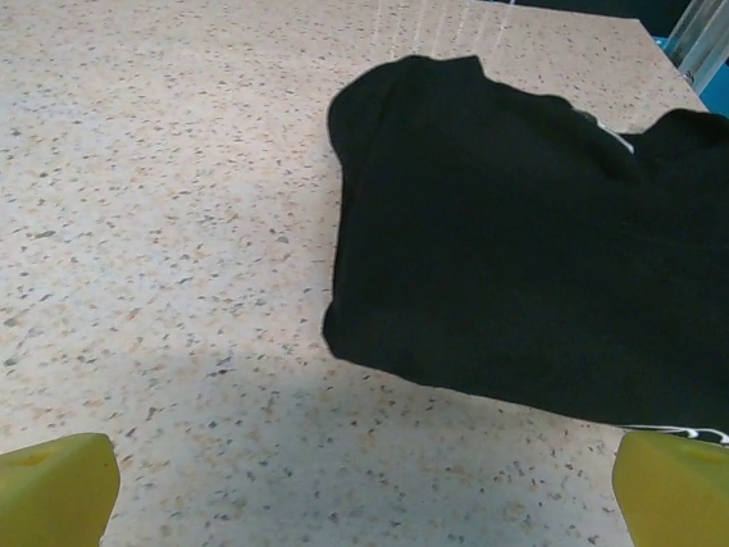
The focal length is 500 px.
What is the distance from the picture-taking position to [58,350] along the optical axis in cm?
18.1

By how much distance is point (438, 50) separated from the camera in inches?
13.99

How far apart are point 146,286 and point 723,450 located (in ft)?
0.629

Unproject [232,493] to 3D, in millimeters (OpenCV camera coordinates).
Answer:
(-42, 71, 160)

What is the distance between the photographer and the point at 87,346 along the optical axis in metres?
0.183

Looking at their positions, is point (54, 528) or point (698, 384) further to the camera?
point (698, 384)

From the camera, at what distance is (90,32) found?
309 mm

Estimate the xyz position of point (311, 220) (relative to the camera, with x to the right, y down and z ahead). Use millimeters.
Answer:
(-25, -25, 237)

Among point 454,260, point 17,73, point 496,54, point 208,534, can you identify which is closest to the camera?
point 208,534

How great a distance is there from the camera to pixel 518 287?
20.1 cm

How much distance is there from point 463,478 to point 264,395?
0.076 meters

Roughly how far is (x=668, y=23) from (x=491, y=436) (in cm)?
43.4

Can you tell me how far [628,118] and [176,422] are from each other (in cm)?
32.8

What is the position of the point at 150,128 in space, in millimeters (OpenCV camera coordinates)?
(-113, -76, 262)

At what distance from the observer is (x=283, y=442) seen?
0.172 m

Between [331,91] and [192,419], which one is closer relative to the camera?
[192,419]

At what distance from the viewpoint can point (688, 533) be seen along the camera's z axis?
2.96 inches

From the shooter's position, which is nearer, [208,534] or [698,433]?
[208,534]

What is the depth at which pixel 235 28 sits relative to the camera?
33.5cm

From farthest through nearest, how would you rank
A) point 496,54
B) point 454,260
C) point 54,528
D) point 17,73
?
point 496,54, point 17,73, point 454,260, point 54,528

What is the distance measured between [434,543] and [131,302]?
0.142 m

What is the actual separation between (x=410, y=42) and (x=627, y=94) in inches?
6.19

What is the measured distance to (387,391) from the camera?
0.190m
